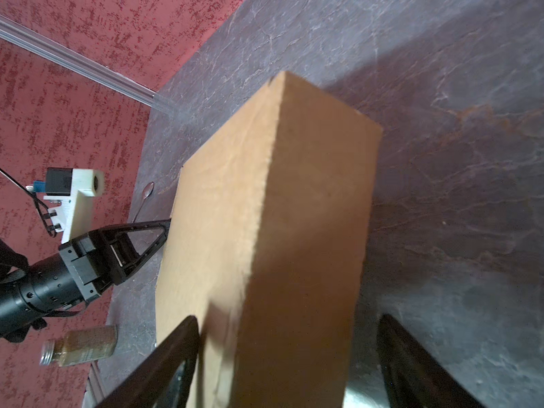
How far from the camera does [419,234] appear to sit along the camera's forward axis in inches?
5.74

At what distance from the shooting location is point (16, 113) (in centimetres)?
57.6

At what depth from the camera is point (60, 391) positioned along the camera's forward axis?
0.616m

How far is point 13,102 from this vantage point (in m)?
0.573

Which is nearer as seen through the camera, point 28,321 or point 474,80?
point 474,80

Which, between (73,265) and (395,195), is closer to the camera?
(395,195)

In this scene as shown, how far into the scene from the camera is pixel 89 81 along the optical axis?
26.42 inches

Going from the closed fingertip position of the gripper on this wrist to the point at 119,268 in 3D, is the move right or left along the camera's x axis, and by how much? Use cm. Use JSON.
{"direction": "left", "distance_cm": 18.6}

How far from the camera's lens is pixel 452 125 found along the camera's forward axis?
0.141 meters

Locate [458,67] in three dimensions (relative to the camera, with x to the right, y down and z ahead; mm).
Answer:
(124, -85, 144)

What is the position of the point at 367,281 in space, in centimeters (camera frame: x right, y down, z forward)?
(7.0, 5.3, 16.5)

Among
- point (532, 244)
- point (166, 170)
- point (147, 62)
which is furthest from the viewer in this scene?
point (147, 62)

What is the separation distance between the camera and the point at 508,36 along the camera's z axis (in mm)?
127

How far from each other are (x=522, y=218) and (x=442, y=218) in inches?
1.36

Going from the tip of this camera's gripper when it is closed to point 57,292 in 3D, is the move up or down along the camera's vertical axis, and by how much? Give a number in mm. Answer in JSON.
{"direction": "down", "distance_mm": 43}

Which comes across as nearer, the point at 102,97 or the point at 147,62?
the point at 147,62

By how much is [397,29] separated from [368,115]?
69mm

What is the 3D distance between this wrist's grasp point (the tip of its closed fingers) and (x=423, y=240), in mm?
108

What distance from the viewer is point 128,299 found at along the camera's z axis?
1.763 ft

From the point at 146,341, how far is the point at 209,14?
23.53 inches

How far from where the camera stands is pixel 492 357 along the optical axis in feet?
0.370

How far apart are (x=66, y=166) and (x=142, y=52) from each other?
1.135ft

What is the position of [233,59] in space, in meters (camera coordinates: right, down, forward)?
(-0.064, -0.227, 0.382)

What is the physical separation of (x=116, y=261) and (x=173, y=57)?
1.729ft

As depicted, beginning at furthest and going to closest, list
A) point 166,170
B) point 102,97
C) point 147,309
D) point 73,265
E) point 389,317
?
point 102,97
point 166,170
point 147,309
point 73,265
point 389,317

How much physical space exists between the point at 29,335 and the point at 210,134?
0.644 meters

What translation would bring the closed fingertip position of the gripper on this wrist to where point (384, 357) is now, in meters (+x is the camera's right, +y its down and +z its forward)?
(0.039, 0.007, -0.008)
